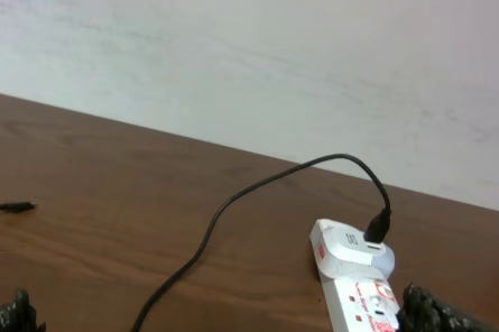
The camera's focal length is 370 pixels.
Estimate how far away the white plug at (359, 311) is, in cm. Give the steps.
Actual span ≈ 5.9 cm
Edges: (331, 319), (395, 303)
Span in pixels = √((395 − 331)² + (319 − 303)²) = 66 px
Distance from the camera = focal length × actual span / span in pixels = 370 × 5.9 / 66 = 33.1 cm
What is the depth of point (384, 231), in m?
0.348
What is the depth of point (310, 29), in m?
0.521
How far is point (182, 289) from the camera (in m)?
0.327
